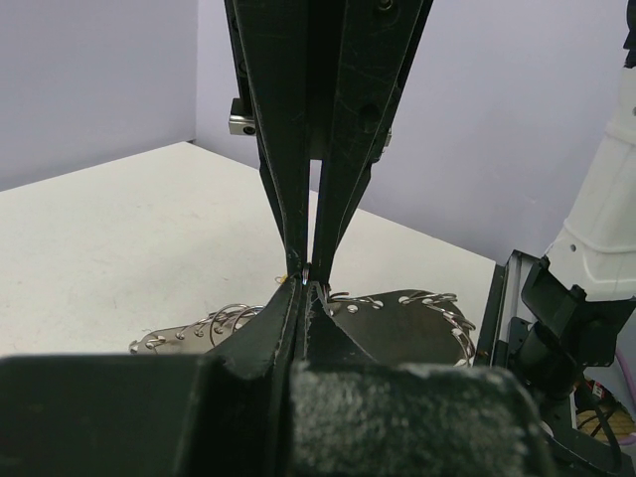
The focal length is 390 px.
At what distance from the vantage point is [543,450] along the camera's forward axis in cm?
3.0

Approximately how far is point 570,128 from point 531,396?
1.348 ft

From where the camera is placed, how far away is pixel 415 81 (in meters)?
0.66

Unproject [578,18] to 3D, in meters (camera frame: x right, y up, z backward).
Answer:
(0.364, 0.311, -0.535)

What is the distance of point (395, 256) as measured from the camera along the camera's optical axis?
2.051ft

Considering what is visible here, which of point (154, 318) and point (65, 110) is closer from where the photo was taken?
point (154, 318)

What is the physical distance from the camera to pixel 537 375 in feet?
1.38

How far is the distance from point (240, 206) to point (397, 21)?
22.84 inches

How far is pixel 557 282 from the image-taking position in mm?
369

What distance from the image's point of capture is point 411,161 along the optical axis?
72.1 cm

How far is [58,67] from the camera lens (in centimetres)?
60.4

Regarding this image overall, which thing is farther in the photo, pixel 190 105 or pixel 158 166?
pixel 190 105

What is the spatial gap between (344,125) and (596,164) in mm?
291

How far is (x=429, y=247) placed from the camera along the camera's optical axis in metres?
0.67

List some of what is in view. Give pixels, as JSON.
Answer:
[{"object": "keyring", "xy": [397, 329]}]

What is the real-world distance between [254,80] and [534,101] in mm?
611

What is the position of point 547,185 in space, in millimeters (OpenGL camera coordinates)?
(379, 95, -635)

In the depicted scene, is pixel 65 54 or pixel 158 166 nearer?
pixel 65 54
